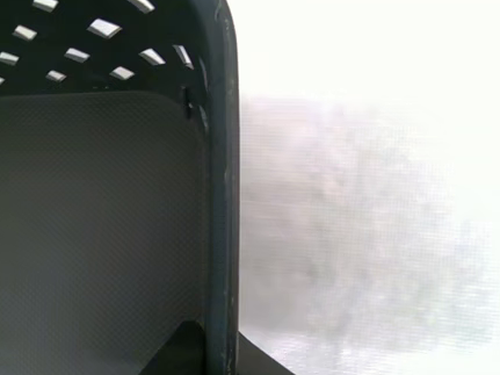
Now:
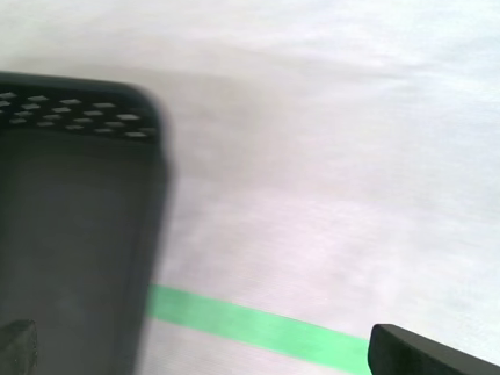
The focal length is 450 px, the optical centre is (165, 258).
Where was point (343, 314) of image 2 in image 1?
out of view
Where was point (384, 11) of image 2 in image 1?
out of view
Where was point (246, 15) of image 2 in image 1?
out of view
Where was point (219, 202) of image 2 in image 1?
[368, 221]
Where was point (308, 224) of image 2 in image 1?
out of view
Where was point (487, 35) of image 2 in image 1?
out of view
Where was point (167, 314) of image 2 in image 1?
out of view
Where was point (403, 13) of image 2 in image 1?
out of view
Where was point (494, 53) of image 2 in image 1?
out of view
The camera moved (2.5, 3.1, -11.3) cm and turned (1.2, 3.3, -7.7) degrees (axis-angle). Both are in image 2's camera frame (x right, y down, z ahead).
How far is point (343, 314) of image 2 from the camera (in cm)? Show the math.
Match in image 1: out of view, so can't triangulate
Depth ≈ 23.8 cm
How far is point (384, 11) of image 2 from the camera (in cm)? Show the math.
Match in image 1: out of view, so can't triangulate
Depth ≈ 25.4 cm
